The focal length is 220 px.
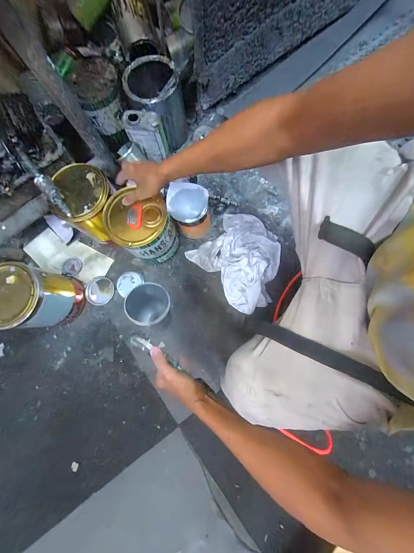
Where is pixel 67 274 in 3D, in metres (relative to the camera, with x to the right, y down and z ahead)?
(-0.467, -0.008, 0.738)

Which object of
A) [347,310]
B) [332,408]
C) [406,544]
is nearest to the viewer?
[406,544]

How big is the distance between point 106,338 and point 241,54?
0.970 meters

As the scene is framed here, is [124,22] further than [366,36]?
No

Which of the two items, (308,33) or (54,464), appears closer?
(54,464)

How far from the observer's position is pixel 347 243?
357mm

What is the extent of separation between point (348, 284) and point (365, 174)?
194mm

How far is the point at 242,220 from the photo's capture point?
2.330 ft

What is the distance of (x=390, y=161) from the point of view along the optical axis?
37.8 centimetres

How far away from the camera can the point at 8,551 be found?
1.869ft

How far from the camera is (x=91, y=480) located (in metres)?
0.608

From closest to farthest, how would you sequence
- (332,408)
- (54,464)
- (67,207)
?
(332,408) < (67,207) < (54,464)

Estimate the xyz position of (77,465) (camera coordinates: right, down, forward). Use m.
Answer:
(-0.363, 0.530, 0.620)

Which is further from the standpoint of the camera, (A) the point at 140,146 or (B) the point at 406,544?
(A) the point at 140,146

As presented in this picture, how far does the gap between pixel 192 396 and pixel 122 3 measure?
1.001 m

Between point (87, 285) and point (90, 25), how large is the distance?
77.4cm

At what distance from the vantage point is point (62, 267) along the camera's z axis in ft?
2.442

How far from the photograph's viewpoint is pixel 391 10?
79.8 centimetres

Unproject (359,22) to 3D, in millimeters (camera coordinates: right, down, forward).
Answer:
(549, -915, 798)

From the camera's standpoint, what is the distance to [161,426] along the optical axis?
0.642m

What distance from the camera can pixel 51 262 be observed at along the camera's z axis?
75.0cm

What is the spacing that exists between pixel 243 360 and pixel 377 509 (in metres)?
0.209

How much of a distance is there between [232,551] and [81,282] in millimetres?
858
